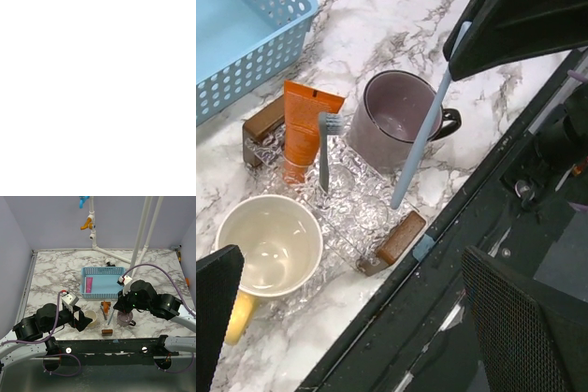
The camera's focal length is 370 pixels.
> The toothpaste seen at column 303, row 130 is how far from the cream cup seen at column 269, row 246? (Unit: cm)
13.0 centimetres
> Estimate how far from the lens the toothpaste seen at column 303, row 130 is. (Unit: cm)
30.6 centimetres
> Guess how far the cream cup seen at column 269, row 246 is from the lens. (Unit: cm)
36.2 centimetres
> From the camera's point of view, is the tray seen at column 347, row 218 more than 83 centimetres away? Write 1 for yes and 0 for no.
0
